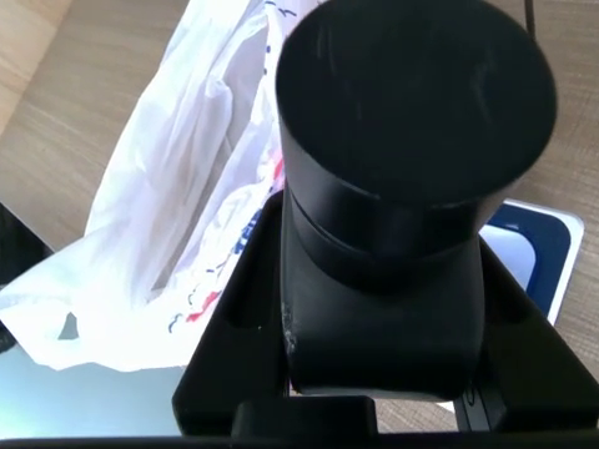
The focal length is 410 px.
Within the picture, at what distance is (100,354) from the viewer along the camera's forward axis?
0.960 ft

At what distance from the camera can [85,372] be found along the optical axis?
49.89 inches

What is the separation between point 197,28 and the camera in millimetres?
367

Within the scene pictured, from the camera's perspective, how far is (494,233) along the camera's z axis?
223 mm

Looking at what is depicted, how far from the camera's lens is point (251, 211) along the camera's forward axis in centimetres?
26.3

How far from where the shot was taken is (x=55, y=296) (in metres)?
0.284

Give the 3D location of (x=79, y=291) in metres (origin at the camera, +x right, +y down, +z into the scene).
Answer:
(-0.157, 0.048, 0.295)

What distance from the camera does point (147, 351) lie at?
11.98 inches

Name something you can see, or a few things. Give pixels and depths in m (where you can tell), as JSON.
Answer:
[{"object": "scanner", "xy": [540, 243], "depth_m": 0.211}, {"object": "bag", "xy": [185, 225]}, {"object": "bottle", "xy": [409, 187]}]

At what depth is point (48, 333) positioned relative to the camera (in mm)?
276

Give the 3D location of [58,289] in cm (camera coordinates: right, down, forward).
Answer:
(-16.7, 4.5, 28.7)

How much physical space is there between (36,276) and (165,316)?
9.0 centimetres
